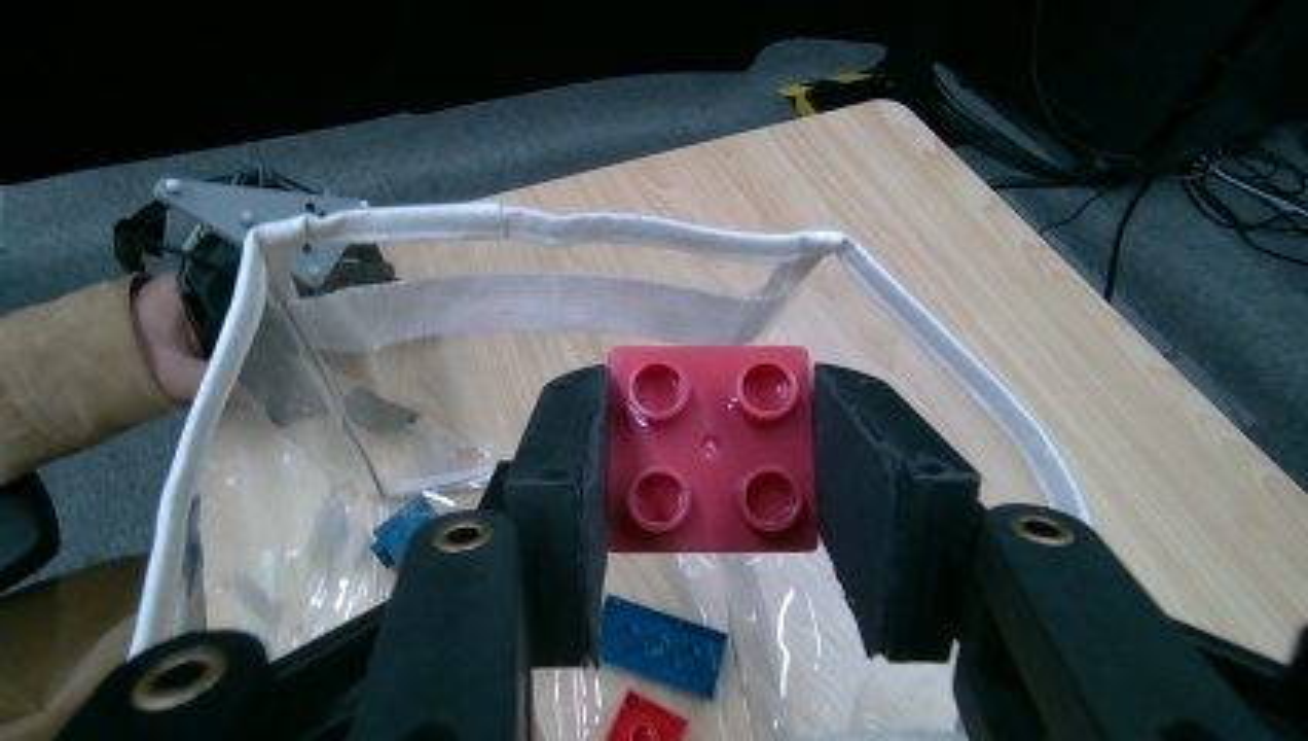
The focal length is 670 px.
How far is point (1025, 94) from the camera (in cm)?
149.2
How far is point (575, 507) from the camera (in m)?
0.072
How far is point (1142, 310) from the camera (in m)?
1.331
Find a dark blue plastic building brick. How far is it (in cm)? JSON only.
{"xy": [655, 643], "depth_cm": 32.9}
